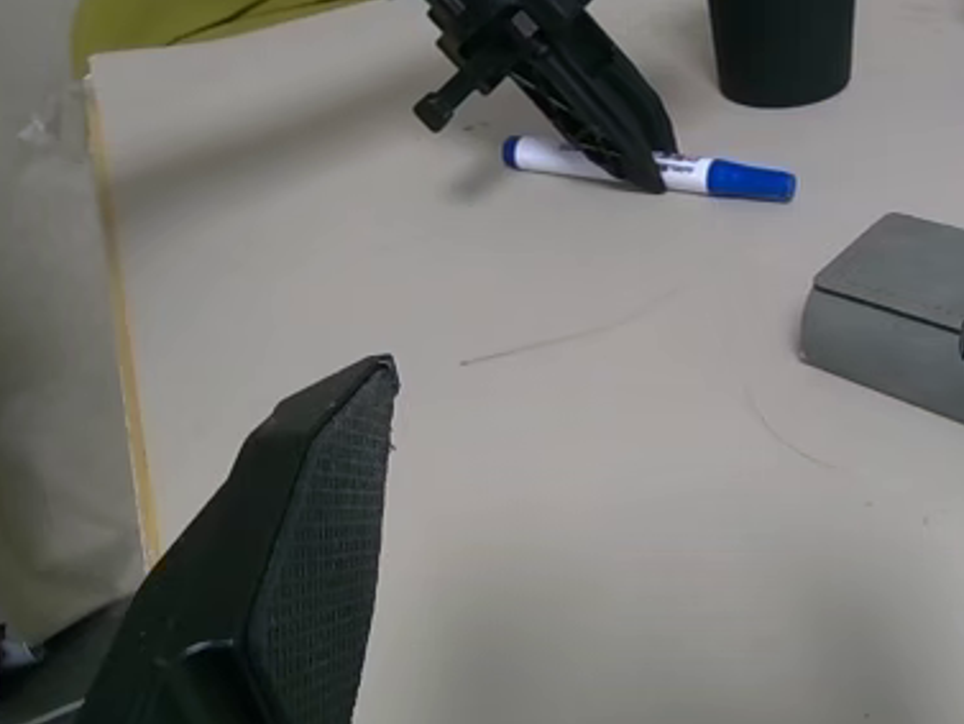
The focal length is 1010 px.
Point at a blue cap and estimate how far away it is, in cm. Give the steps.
Location: (727, 177)
Edges: (706, 176), (795, 185)
Apparent size = √((795 - 706)² + (185 - 176)²) = 89 px
Real size ≈ 3.5 cm
Distance = focal length × real size / apparent size = 1010 × 3.5 / 89 = 39.7 cm
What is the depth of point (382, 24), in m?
0.633
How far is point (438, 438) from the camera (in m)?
0.296
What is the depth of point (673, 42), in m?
0.542
